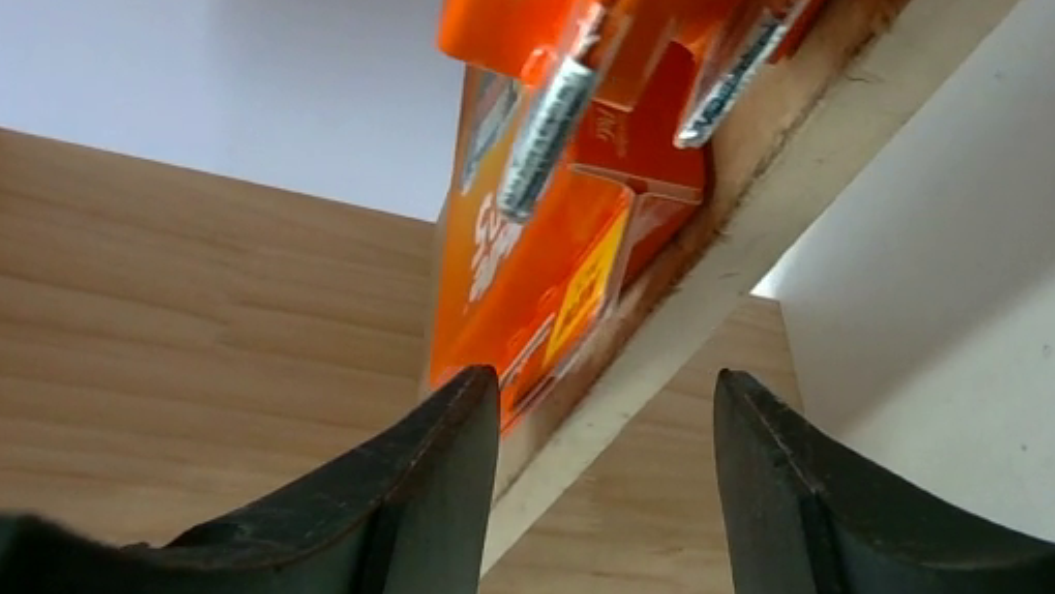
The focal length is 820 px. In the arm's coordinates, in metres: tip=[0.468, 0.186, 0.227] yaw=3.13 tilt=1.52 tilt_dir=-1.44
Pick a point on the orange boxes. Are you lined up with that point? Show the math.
Orange boxes: at (540, 255)
Where the gripper would land if lowered vertically: (592, 375)
Offset right in the image ~ 0.007 m, ignoring height (the point only appears left of the landing spot because of the viewpoint)
Offset up in the image ~ 0.019 m
Image right, in the arm's axes = (cos(yaw), sin(yaw)) = (cos(3.13), sin(3.13)) = (-1.000, 0.012)
Image up, in the arm's axes = (-sin(yaw), cos(yaw)) = (-0.012, -1.000)
Move = offset right * image right + offset up * image up = 0.007 * (-1.000, 0.012) + 0.019 * (-0.012, -1.000) = (-0.007, -0.019) m
Target = tip + move = (0.468, 0.186) + (-0.007, -0.019) = (0.461, 0.167) m
Distance to move = sqrt((-0.007)**2 + (-0.019)**2) = 0.02025 m
Lined up (within 0.02 m)? 0.02025 >= 0.02, so no
